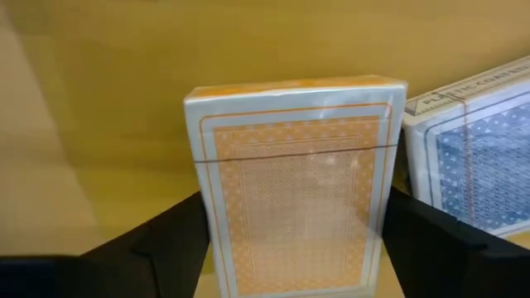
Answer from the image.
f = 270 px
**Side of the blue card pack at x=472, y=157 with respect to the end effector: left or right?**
right

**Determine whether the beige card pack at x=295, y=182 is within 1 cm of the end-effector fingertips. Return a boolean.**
false

